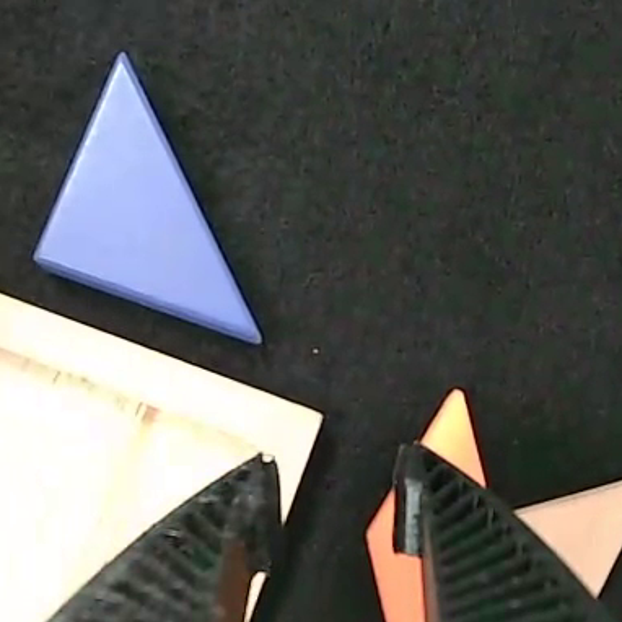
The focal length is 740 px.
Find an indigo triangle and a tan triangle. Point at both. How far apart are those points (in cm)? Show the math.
Indigo triangle: at (126, 235), depth ≈ 14.9 cm
Tan triangle: at (585, 528), depth ≈ 14.5 cm
Gap in the image plane ≈ 10.8 cm
Depth gap = 14.9 - 14.5 = 0.4 cm
Total distance = √(gap in the image plane² + depth gap²) = √(10.8² + 0.4²) = 10.8 cm
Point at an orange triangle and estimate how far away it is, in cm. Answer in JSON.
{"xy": [451, 435], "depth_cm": 14.6}
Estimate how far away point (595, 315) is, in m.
0.160
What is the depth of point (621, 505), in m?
0.146
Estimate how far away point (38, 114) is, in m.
0.158
